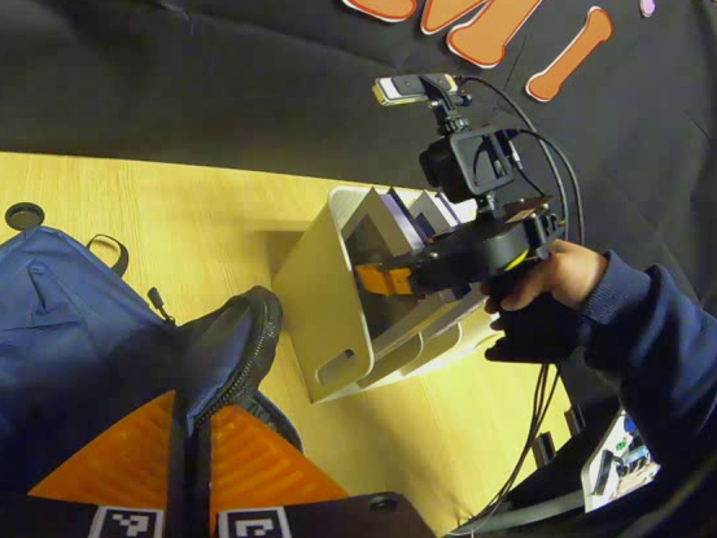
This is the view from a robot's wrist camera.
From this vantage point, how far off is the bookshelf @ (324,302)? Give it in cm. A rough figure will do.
52
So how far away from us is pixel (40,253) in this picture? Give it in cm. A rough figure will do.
30
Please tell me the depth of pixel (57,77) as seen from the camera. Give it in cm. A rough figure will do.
36
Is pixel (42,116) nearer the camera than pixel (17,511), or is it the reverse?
pixel (17,511)
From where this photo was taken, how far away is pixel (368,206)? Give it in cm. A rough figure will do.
51
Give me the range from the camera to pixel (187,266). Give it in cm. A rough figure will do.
54
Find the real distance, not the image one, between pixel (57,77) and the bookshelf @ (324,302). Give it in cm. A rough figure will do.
48
